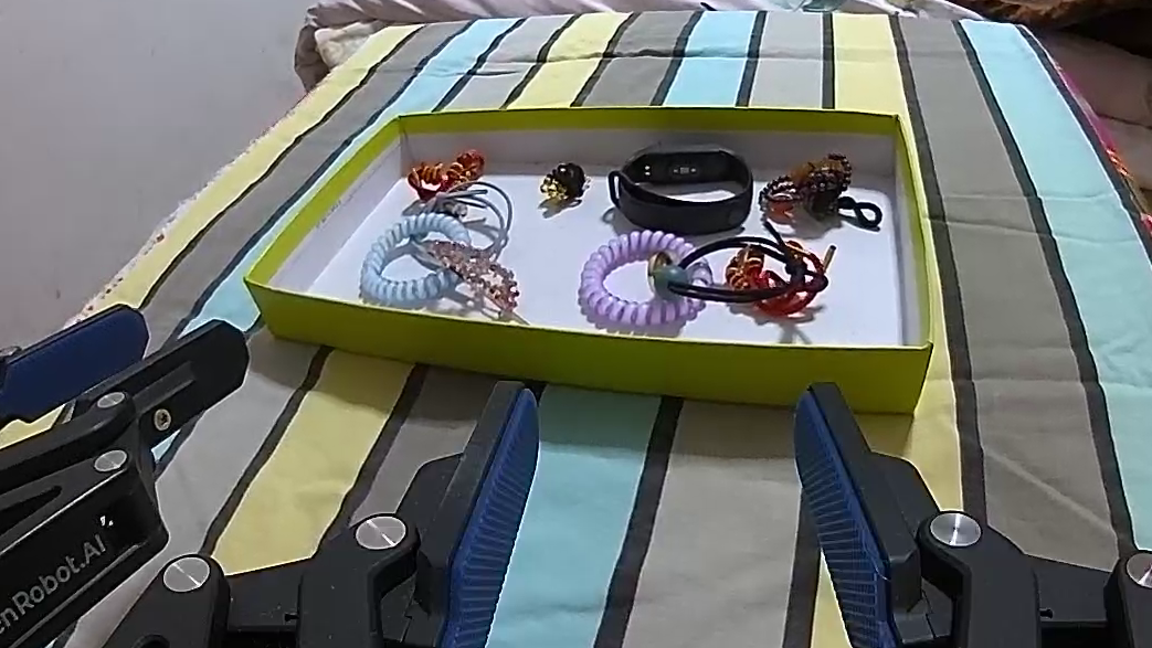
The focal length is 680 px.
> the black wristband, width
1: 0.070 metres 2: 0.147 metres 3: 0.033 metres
1
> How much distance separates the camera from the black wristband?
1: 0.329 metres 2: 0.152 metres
1
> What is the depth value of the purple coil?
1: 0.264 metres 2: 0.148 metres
1
